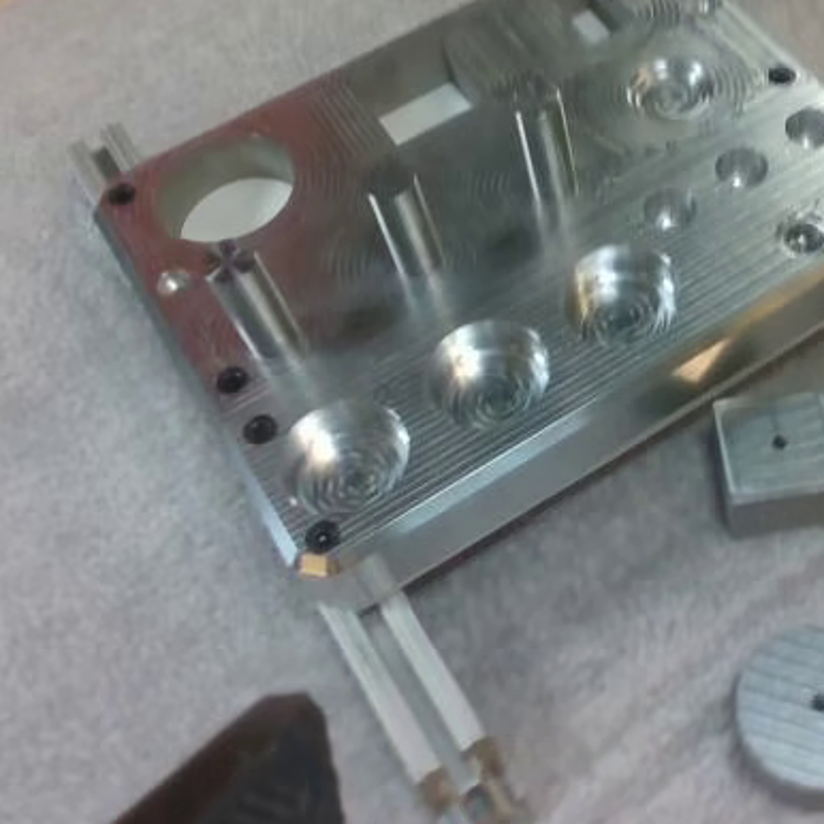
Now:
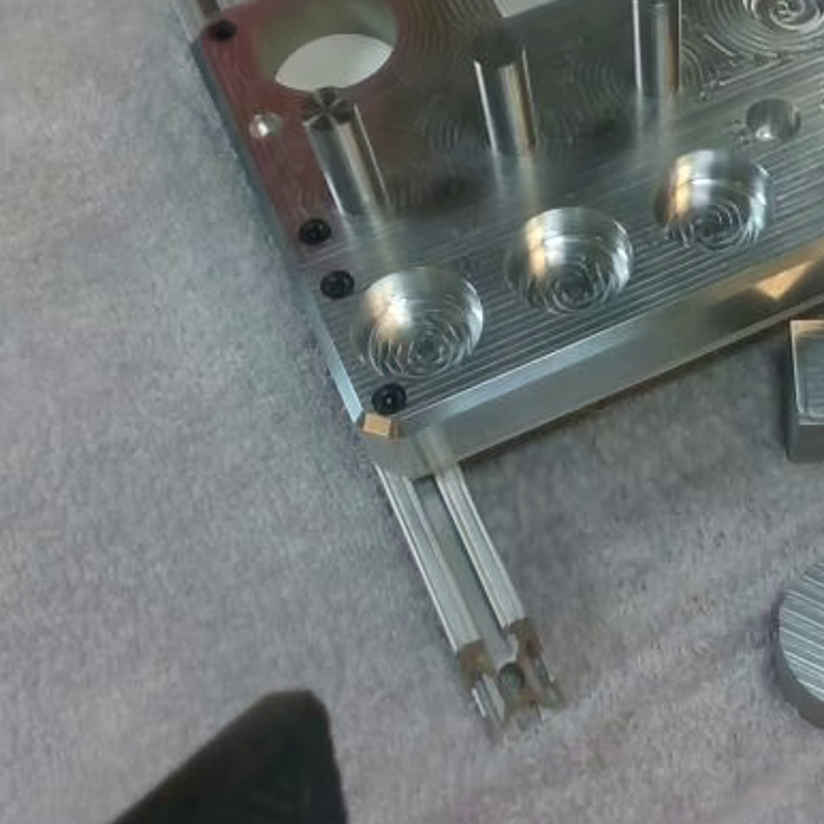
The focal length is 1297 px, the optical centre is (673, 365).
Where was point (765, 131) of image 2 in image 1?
[663, 220]
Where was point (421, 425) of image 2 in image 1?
[359, 558]
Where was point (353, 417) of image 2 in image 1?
[288, 560]
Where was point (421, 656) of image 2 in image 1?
[385, 792]
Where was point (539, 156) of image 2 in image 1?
[446, 275]
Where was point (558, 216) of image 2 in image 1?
[470, 331]
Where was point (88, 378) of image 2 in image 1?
[26, 554]
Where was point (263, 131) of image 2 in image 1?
[172, 287]
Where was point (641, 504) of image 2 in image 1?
[590, 604]
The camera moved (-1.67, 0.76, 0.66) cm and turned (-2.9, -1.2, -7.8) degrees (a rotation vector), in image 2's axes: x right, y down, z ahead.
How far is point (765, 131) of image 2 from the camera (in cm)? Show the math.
In image 1: (663, 220)
Lens distortion: small
Corrected for the turn = (663, 220) rotated by (2.9, 1.2, 7.8) degrees = (715, 155)
Disparity in x = 715 - 765 = -50 px
Pixels from centre = 715 - 673 = 42 px
Depth = (focal length × move right - pixels from centre × move ahead) / disparity = (1297 × (-1.67) - 42 × 0.66) / (-50) = (-2165.99 - 27.72) / (-50) = -2193.71 / (-50) = 43.9 cm
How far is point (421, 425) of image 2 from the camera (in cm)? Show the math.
In image 1: (359, 558)
Lens distortion: small
Corrected for the turn = (359, 558) rotated by (2.9, 1.2, 7.8) degrees = (371, 449)
Disparity in x = 371 - 421 = -50 px
Pixels from centre = 371 - 673 = -302 px
Depth = (focal length × move right - pixels from centre × move ahead) / disparity = (1297 × (-1.67) - (-302) × 0.66) / (-50) = (-2165.99 - (-199.32)) / (-50) = -1966.67 / (-50) = 39.3 cm
